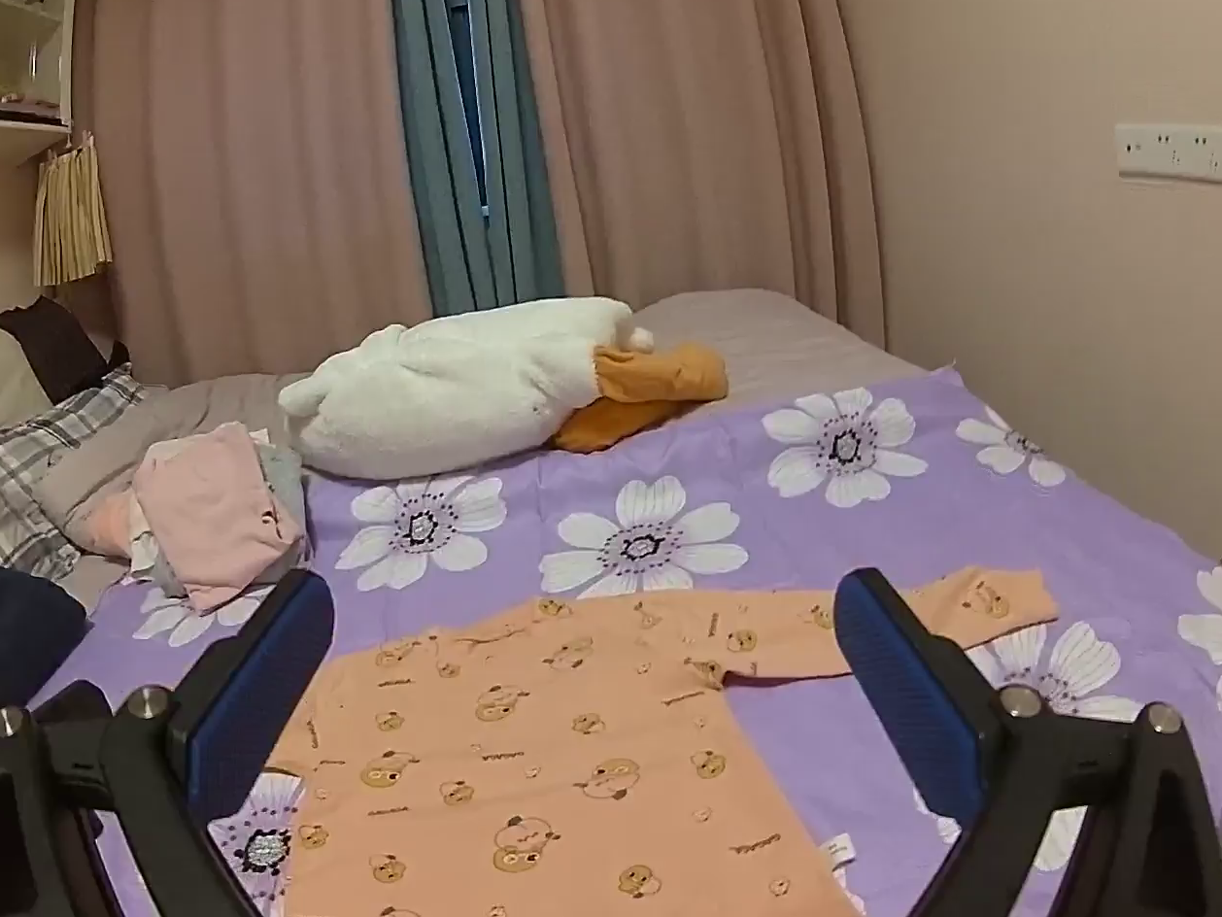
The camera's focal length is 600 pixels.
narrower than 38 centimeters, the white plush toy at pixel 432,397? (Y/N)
Y
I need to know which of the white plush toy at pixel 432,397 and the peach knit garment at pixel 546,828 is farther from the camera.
white plush toy
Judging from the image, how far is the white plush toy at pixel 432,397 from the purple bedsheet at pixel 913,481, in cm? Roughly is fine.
63
